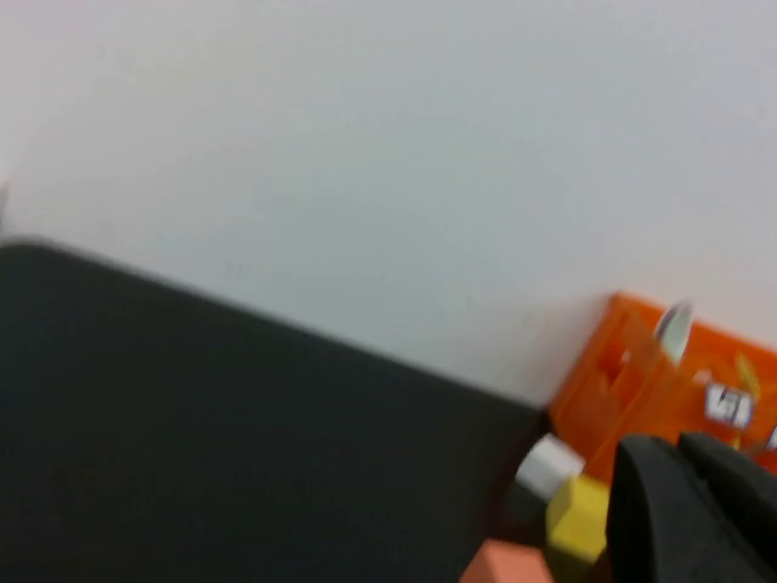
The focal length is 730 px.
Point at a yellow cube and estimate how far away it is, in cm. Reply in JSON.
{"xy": [576, 516], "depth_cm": 49.3}
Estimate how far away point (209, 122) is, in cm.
56.1
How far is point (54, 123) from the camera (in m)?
0.563
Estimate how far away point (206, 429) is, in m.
0.458
